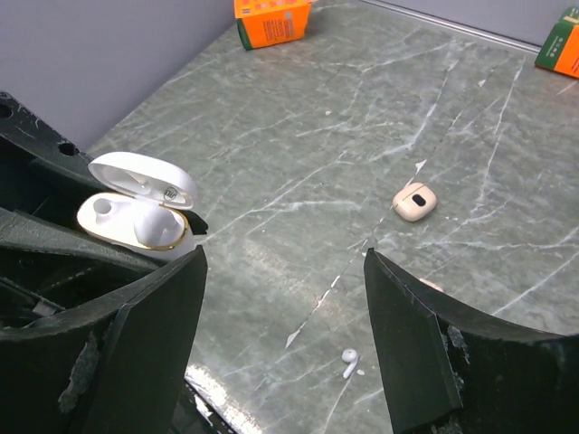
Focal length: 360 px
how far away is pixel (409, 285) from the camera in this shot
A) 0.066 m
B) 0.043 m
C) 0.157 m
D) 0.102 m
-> D
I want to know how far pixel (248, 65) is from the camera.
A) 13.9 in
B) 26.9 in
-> B
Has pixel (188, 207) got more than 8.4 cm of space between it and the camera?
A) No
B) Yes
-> B
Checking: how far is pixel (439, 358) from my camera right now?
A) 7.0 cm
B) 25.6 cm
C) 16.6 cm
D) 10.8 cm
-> A
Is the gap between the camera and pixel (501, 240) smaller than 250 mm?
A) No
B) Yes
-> A
